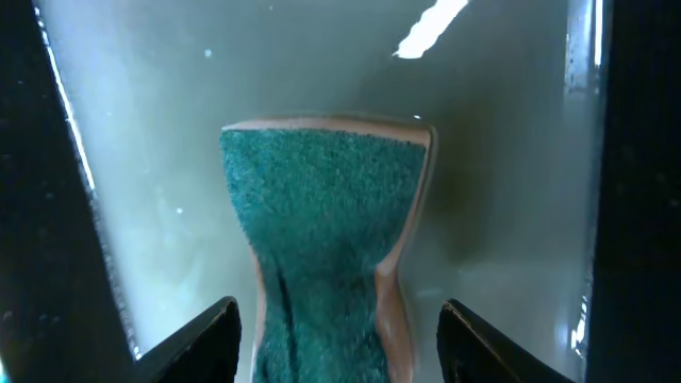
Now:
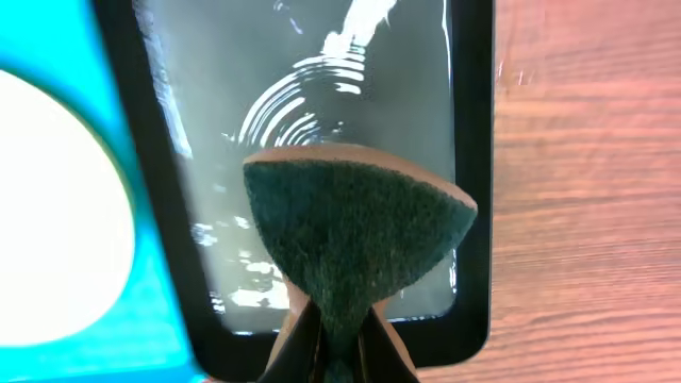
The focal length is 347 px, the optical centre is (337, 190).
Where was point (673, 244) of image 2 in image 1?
out of view
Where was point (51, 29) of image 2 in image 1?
out of view
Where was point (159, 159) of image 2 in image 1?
[15, 181]
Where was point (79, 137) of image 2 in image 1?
out of view
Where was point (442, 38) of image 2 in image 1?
out of view
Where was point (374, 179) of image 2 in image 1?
moved
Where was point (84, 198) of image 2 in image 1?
out of view
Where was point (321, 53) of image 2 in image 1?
out of view
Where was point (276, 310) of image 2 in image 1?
out of view
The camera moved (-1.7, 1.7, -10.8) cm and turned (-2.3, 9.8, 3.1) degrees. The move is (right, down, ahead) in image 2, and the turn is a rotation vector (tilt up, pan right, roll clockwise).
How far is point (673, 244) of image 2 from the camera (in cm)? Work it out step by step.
In image 1: out of view, so can't triangulate
Depth ≈ 24.0 cm
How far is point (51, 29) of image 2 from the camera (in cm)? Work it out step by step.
In image 1: out of view, so can't triangulate
Depth ≈ 19.5 cm
